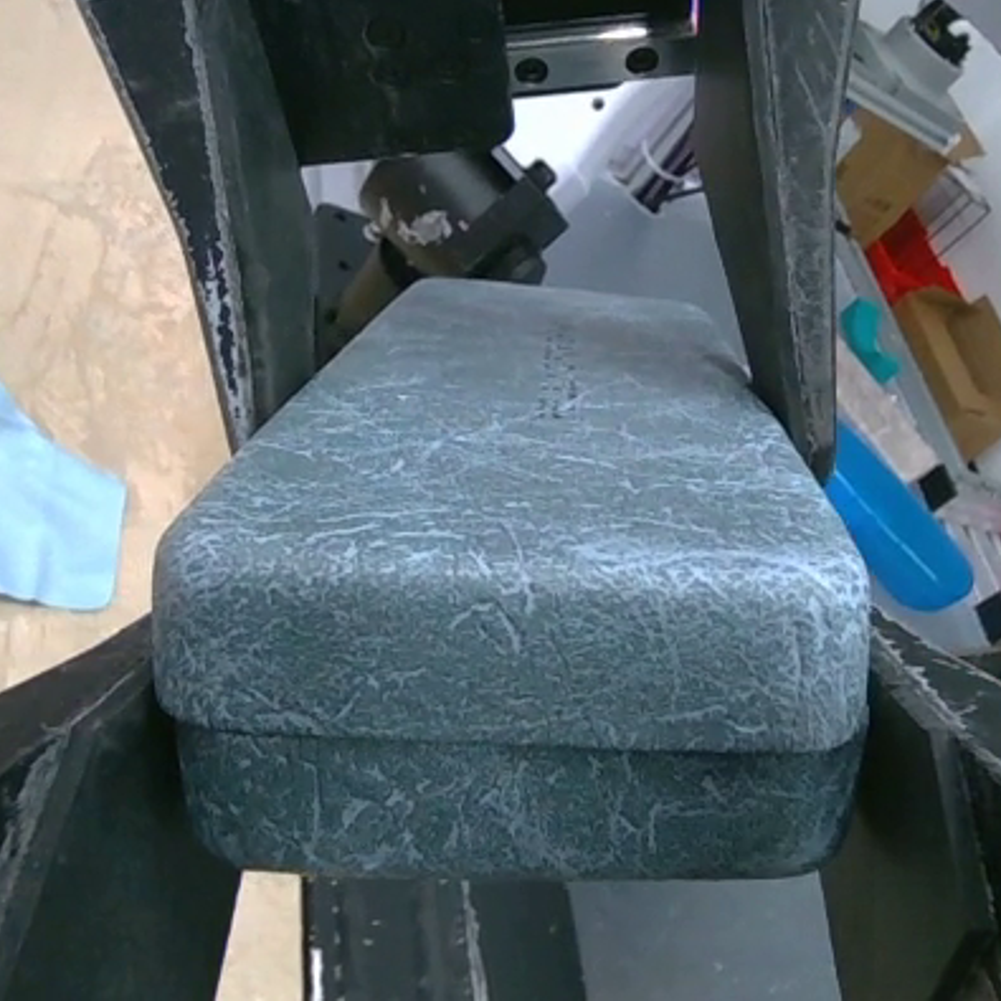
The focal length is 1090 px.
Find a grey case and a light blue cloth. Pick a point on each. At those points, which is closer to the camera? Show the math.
Grey case: pixel (515, 594), depth ≈ 9.4 cm
Light blue cloth: pixel (31, 508), depth ≈ 41.4 cm
Comparison: 9.4 < 41.4
Closer to the camera: grey case
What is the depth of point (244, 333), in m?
0.14
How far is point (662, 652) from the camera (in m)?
0.10
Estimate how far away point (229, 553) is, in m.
0.10
